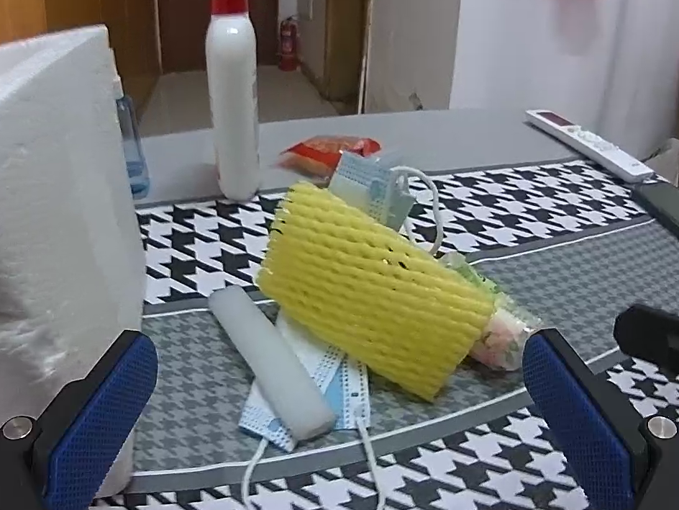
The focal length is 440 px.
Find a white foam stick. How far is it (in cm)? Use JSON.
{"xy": [289, 389], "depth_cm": 19.1}
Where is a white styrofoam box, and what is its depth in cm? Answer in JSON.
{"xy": [5, 223], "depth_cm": 9.0}
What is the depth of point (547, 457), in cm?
16.8
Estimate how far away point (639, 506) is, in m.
0.04
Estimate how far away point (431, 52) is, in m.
1.49
